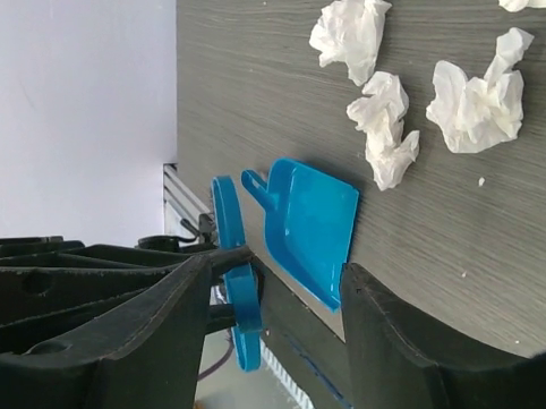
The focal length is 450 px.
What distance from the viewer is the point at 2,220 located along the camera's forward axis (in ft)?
2.46

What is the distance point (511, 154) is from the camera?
24.4cm

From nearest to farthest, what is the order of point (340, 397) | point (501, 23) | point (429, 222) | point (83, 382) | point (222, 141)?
point (83, 382)
point (501, 23)
point (429, 222)
point (340, 397)
point (222, 141)

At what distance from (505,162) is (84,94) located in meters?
0.68

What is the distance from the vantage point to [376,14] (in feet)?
1.00

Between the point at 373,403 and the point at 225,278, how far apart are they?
9.8cm

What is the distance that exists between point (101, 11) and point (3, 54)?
0.519 feet

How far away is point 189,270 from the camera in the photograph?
128mm

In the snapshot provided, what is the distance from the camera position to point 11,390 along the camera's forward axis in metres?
0.05

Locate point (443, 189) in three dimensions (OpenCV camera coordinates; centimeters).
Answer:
(11.2, -1.0, 28.8)

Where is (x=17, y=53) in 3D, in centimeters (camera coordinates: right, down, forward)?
(-38.4, -22.6, 67.3)

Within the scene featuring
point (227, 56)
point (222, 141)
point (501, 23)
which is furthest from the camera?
point (222, 141)

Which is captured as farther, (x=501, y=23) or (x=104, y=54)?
(x=104, y=54)

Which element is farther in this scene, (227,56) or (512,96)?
(227,56)

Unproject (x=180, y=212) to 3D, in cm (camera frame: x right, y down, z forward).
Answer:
(-16.5, 1.4, 79.7)

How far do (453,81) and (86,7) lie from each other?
643 millimetres

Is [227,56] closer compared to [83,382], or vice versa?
[83,382]

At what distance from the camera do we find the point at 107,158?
79.7 cm

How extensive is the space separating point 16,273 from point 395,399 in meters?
0.12

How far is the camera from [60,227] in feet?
2.63

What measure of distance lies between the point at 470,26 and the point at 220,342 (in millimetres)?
584

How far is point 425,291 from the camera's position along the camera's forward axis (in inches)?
12.31

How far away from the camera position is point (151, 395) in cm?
8.1
